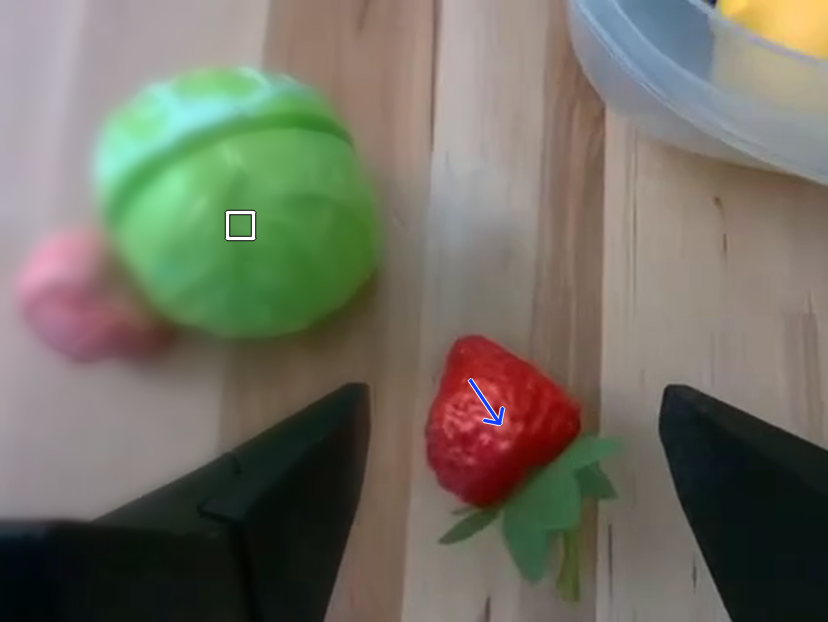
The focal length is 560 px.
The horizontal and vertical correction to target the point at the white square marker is 2 in left and 2 in up.
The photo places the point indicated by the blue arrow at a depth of 4 in.
